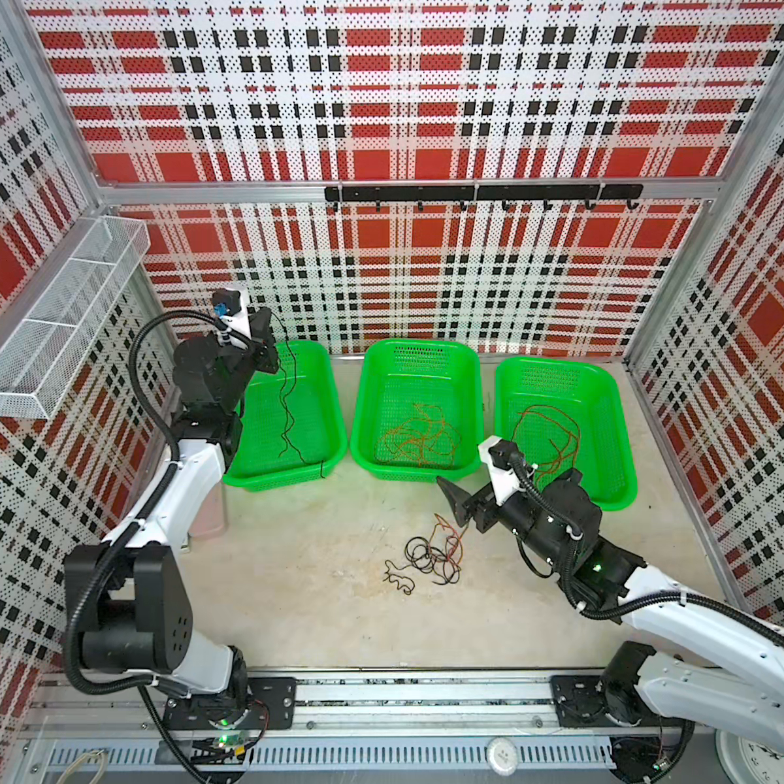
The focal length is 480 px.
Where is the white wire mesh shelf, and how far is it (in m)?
(74, 304), 0.798 m
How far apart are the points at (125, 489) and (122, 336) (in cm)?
33.1
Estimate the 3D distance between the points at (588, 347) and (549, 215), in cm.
40.6
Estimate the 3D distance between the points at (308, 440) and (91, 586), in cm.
64.6
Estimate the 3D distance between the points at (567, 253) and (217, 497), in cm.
90.4
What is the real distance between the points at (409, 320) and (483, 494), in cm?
64.9
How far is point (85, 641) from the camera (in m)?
0.44
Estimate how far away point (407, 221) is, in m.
0.99
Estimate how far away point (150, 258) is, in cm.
103.9
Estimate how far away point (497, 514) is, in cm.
67.5
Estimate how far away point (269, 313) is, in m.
0.78
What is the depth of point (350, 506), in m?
0.97
